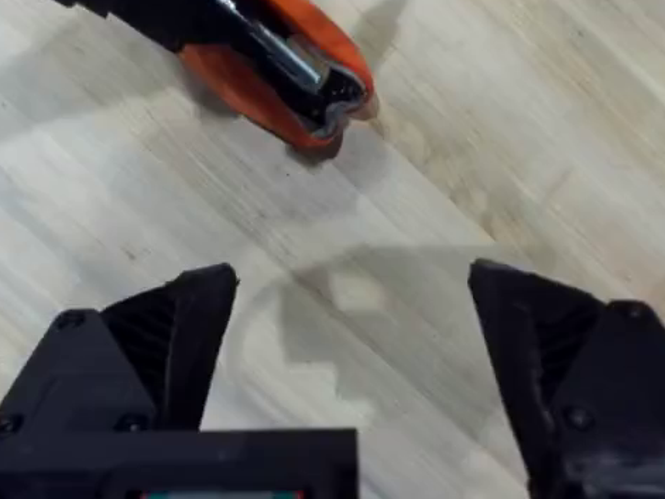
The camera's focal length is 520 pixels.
Question: what is distance of the spot at pixel [350, 344] to the camera
(a) 42.9cm (b) 68.1cm
Answer: a

Question: Which of these is closer to the viewer: the spot at pixel [163, 31] or the spot at pixel [489, 461]?
(a) the spot at pixel [489, 461] (b) the spot at pixel [163, 31]
Answer: b

Question: Please tell me the depth of the spot at pixel [237, 226] as seen from the camera.
(a) 124.5cm (b) 72.9cm (c) 212.7cm (d) 42.7cm
Answer: d

Question: From where this photo was taken, how far away is the spot at pixel [260, 232]?
(a) 21.9cm (b) 42.7cm
Answer: b

Question: Depth of the spot at pixel [575, 41] from the viewer?
(a) 42.1cm (b) 81.0cm (c) 21.9cm (d) 155.7cm
Answer: a

Question: Is the gap between the camera and the spot at pixel [228, 167] smaller than 100cm?
(a) No (b) Yes
Answer: b

